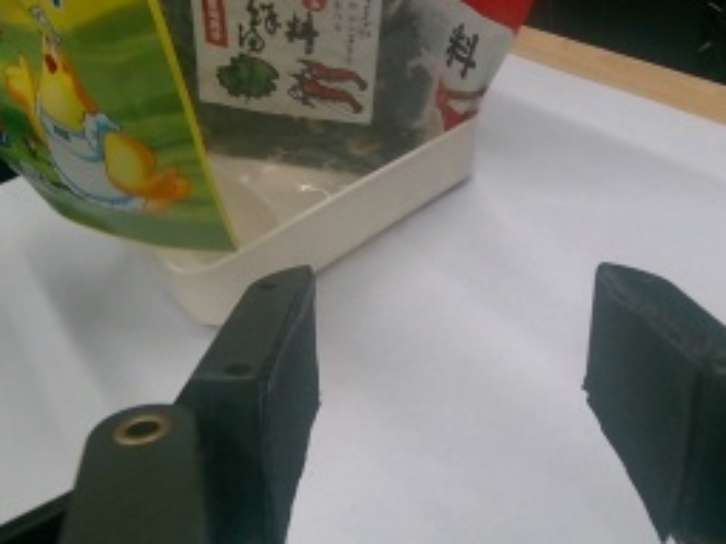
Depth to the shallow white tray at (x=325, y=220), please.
344 mm
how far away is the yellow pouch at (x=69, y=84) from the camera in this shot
211 mm
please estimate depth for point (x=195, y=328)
353 mm
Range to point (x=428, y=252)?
371 mm
